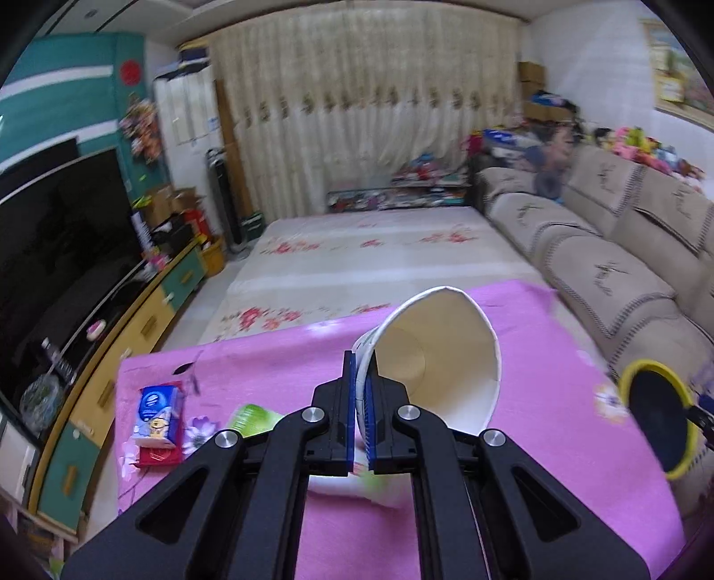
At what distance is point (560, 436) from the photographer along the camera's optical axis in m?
0.184

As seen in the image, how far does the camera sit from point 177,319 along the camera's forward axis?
1.531 m

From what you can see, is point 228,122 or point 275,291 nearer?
point 275,291

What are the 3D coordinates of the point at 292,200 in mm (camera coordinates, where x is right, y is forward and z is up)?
(-625, 2584, 939)

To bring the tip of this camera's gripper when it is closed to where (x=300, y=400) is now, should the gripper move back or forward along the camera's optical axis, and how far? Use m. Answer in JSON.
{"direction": "forward", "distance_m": 0.126}

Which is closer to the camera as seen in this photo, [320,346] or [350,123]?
[320,346]

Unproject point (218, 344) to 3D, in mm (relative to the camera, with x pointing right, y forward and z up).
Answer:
(-168, 306, -62)

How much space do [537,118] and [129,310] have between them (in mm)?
3248

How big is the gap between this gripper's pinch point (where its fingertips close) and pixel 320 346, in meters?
0.169

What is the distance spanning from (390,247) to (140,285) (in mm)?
1554

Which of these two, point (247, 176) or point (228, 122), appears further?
point (247, 176)

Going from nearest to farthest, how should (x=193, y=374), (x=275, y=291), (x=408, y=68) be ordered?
1. (x=193, y=374)
2. (x=275, y=291)
3. (x=408, y=68)

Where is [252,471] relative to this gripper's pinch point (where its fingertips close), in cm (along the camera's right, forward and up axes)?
(-2.8, -7.1, -1.4)

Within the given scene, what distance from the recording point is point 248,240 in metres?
2.288

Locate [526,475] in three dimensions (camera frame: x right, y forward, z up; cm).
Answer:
(4.3, 4.7, -4.5)

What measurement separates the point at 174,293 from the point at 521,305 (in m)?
1.811

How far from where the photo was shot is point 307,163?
7.868 feet

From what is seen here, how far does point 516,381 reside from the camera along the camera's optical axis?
0.246 metres

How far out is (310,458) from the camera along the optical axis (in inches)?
2.47

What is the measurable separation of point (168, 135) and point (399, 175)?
2138 mm

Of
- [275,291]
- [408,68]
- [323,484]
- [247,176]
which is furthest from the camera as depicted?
[247,176]

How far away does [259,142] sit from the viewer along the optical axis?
7.292ft

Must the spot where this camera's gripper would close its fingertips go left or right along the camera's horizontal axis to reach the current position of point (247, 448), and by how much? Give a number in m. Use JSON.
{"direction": "left", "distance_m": 0.031}

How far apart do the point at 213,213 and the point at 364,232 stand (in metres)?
1.301

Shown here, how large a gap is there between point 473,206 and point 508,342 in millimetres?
2205

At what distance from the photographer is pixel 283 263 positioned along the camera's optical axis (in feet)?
5.482

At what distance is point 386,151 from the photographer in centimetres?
239.4
